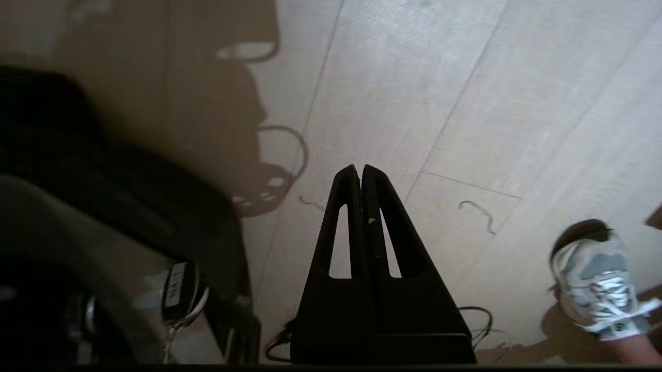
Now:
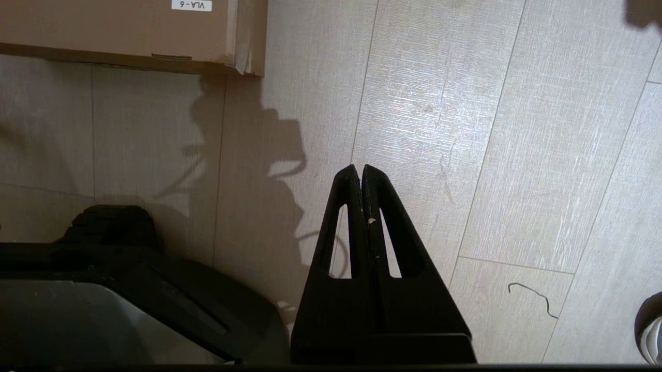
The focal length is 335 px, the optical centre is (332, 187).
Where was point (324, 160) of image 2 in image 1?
[295, 49]
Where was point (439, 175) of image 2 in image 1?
[421, 85]
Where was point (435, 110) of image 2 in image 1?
[434, 6]
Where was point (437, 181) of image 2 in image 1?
[418, 90]
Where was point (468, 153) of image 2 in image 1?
[457, 64]
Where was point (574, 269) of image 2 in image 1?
[523, 194]
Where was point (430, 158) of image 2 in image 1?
[415, 64]
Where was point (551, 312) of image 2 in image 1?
[491, 228]
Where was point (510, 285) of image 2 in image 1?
[462, 202]
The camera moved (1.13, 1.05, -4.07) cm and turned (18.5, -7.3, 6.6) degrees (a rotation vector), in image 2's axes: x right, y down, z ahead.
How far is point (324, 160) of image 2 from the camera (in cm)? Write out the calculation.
Same point in image 1: (295, 49)
Lens distortion: small
Corrected for the turn = (295, 49) rotated by (-18.5, 7.3, -6.6) degrees = (331, 167)
Disparity in x = 331 - 324 = 7 px, too small to triangulate
Estimated depth ≈ 50.6 cm
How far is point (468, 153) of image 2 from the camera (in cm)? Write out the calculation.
Same point in image 1: (457, 64)
Lens distortion: small
Corrected for the turn = (457, 64) rotated by (-18.5, 7.3, -6.6) degrees = (489, 158)
Disparity in x = 489 - 468 = 21 px
Pixels from centre = 489 - 332 = 157 px
Depth = (focal length * move right - pixels from centre * move ahead) / disparity = (335 * 1.13 - 157 * (-4.07)) / 21 = (378.55 - (-638.99)) / 21 = 1017.54 / 21 = 48.5 cm
